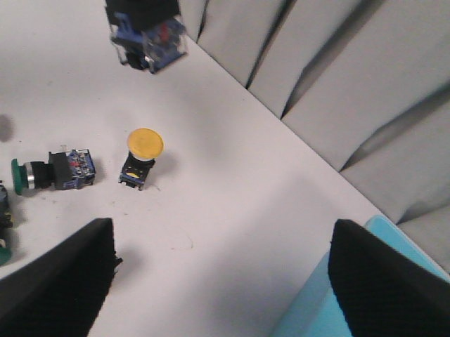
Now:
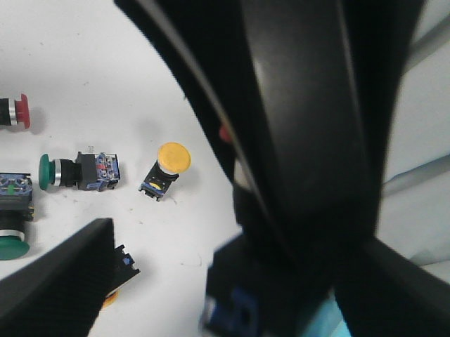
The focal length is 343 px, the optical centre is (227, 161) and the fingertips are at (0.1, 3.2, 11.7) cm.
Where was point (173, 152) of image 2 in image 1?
[143, 137]
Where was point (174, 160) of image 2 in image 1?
[145, 146]
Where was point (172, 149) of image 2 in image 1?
[142, 135]
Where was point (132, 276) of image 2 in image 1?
[116, 266]
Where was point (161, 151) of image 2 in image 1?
[131, 139]
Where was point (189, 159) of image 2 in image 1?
[161, 142]
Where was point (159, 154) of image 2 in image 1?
[130, 142]
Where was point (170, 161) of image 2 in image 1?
[141, 147]
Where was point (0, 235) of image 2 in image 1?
out of view
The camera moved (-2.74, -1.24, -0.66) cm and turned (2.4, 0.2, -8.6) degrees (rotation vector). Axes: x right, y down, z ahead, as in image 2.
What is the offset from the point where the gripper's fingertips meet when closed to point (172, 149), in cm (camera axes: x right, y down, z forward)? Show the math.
Same point in image 1: (142, 135)
Lens distortion: small
Without the rotation = (142, 135) rotated by (-2.4, -0.2, 8.6) degrees = (145, 137)
Disparity in x = 145 − 172 = -27 px
Pixels from centre = 145 − 227 = -82 px
Depth = (focal length × move right − pixels from centre × move ahead) / disparity = (343 × (-2.74) − (-82) × (-0.66)) / (-27) = (-939.82 − 54.12) / (-27) = -993.94 / (-27) = 36.8 cm
Right of the camera = (x − centre x) × depth / focal length = (172 − 227) × 36.8 / 343 = -5.9 cm
Down from the camera = (y − centre y) × depth / focal length = (149 − 161) × 36.8 / 343 = -1.3 cm
From the fingertips = (right, down, depth) − fingertips = (-5.9, -1.3, 36.8) − (0.1, 3.2, 11.7) = (-6.0, -4.5, 25.1) cm
Between the fingers? no
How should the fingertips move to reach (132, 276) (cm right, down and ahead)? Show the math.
Same point in image 1: (116, 266)
Lens distortion: small
Without the rotation = (116, 266) rotated by (-2.4, -0.2, 8.6) degrees = (97, 264)
Disparity in x = 97 − 132 = -35 px
Pixels from centre = 97 − 227 = -130 px
Depth = (focal length × move right − pixels from centre × move ahead) / disparity = (343 × (-2.74) − (-130) × (-0.66)) / (-35) = (-939.82 − 85.8) / (-35) = -1025.62 / (-35) = 29.3 cm
Right of the camera = (x − centre x) × depth / focal length = (132 − 227) × 29.3 / 343 = -8.1 cm
Down from the camera = (y − centre y) × depth / focal length = (276 − 161) × 29.3 / 343 = 9.8 cm
From the fingertips = (right, down, depth) − fingertips = (-8.1, 9.8, 29.3) − (0.1, 3.2, 11.7) = (-8.2, 6.6, 17.6) cm
Between the fingers? no
